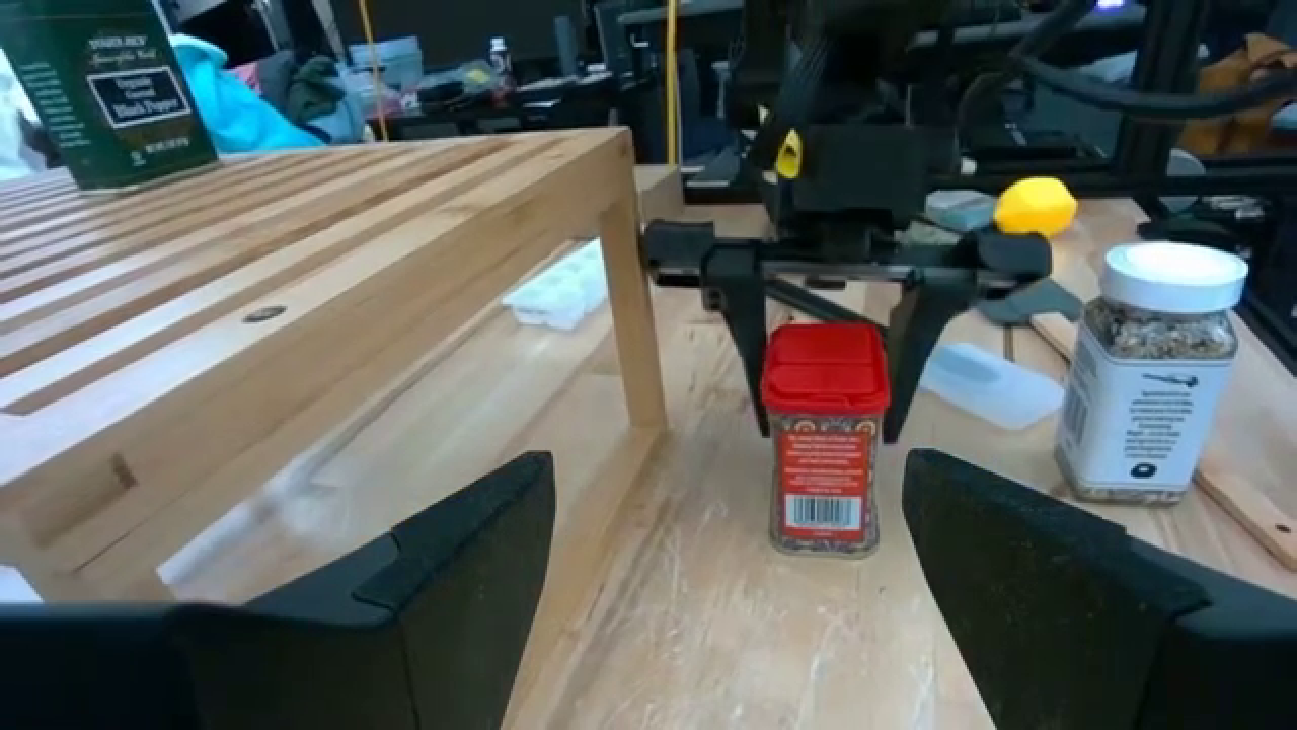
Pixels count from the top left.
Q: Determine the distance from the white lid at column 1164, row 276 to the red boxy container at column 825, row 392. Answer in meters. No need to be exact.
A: It comes to 0.13 meters.
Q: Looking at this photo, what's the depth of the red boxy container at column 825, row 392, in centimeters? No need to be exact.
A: Looks like 25 centimeters.
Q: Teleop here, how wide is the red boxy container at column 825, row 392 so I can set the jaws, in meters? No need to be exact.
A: About 0.04 meters, judging by the image.
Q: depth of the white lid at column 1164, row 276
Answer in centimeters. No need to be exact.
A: 24 centimeters from the camera.
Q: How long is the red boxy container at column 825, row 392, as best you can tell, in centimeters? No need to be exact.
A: 10 centimeters.
